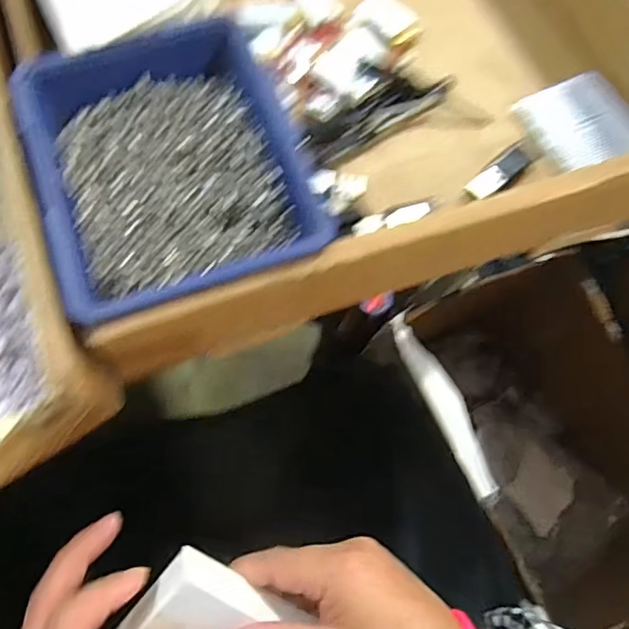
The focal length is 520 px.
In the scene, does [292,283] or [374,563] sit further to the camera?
[374,563]

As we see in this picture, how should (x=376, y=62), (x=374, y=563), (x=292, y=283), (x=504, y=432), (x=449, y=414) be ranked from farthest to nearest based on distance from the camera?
(x=504, y=432), (x=449, y=414), (x=376, y=62), (x=374, y=563), (x=292, y=283)

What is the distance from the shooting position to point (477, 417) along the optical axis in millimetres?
939

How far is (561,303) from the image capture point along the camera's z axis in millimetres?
822

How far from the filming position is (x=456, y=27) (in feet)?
1.159

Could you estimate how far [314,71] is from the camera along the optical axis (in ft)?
1.022

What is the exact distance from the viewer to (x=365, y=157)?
31.5 centimetres

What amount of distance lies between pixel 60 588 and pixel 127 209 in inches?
7.16

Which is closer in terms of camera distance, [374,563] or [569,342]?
[374,563]

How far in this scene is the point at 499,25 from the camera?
364 mm

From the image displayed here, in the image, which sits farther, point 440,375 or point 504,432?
point 504,432

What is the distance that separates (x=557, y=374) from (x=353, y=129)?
66.9cm

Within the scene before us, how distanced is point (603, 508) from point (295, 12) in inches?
27.54

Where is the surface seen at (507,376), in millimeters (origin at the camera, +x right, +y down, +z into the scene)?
(337, 109, 991)

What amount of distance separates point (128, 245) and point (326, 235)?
95 millimetres

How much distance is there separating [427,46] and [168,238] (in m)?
0.220

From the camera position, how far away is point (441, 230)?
24.7 centimetres

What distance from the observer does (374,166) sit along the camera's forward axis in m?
0.315

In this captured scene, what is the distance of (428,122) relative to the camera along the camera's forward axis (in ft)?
1.084

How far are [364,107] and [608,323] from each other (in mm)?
561

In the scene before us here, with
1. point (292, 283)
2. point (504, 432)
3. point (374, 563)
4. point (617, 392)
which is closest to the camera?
point (292, 283)

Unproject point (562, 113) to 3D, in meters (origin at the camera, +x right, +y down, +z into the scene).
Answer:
(0.148, -0.122, 0.335)

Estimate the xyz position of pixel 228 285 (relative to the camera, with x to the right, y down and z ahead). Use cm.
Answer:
(-3.9, -1.3, 23.0)
